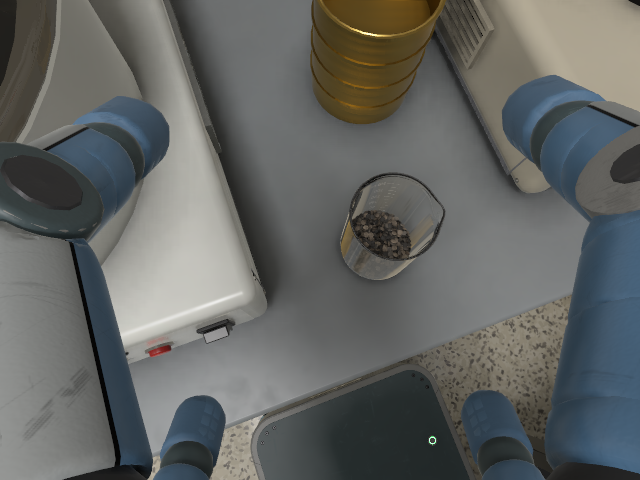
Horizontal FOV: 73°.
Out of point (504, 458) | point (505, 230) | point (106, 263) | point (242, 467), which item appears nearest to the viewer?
point (504, 458)

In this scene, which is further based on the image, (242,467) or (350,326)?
(242,467)

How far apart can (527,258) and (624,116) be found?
1.225 feet

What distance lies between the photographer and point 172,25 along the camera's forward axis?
369 millimetres

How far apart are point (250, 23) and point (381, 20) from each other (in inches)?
6.91

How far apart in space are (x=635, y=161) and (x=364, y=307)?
1.128ft

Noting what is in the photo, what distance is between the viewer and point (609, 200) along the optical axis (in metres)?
0.069

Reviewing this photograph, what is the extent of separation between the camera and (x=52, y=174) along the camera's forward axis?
0.075 m

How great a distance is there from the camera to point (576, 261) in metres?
0.424

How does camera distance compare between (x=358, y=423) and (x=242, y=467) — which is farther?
(x=242, y=467)

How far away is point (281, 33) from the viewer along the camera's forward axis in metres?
0.478

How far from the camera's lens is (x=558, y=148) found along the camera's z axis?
0.091 m

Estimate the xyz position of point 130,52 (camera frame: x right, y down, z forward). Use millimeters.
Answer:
(-143, -142, 327)

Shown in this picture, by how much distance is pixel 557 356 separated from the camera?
1287mm

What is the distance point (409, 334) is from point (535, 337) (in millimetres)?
1080

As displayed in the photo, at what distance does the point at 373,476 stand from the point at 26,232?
105.0 centimetres

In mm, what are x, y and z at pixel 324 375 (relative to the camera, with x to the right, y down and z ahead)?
(4, 122, 388)

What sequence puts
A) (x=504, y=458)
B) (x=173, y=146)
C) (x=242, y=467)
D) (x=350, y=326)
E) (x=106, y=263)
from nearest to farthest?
(x=504, y=458) → (x=106, y=263) → (x=173, y=146) → (x=350, y=326) → (x=242, y=467)

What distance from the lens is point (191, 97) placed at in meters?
0.325

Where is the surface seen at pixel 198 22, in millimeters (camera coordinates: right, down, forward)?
(-134, -240, 477)

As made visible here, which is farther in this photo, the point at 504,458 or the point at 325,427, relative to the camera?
the point at 325,427

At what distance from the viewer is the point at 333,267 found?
41.4 centimetres

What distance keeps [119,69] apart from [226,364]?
0.251 metres
